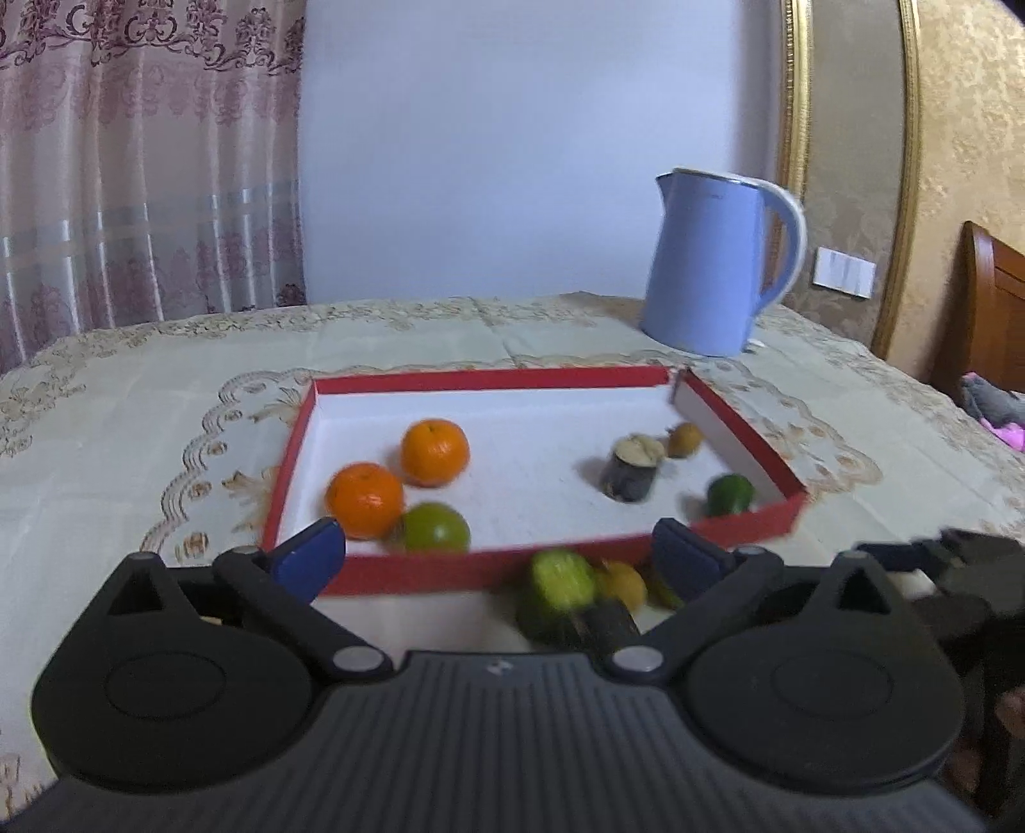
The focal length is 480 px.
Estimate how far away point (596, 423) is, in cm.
37.5
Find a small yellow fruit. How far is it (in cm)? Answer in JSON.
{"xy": [621, 582], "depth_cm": 20.8}
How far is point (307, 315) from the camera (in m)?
0.579
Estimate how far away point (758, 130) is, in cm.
86.8
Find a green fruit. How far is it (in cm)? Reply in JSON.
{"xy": [432, 525], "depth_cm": 22.3}
